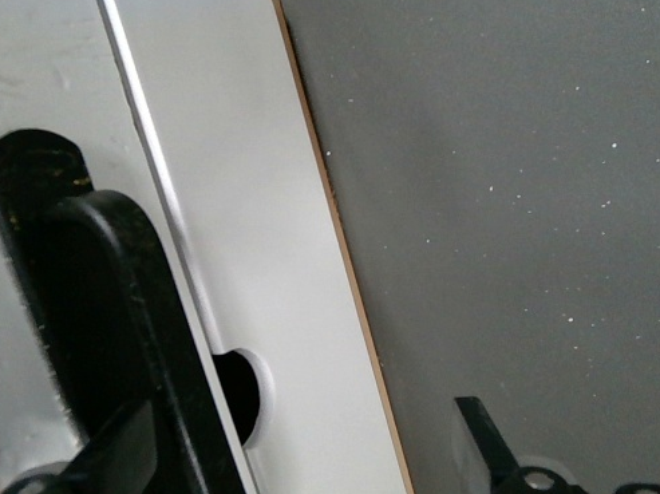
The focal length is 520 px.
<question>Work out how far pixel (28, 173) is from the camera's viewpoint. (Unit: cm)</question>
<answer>about 14.0 centimeters</answer>
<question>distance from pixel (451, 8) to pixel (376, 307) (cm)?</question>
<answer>about 15.3 centimeters</answer>
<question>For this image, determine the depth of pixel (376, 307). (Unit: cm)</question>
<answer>about 28.5 centimeters</answer>
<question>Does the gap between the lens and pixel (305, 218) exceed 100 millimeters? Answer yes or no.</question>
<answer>yes</answer>
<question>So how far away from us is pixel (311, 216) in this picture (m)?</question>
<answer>about 0.253 meters</answer>
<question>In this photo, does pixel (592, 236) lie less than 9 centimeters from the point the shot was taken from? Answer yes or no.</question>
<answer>no</answer>
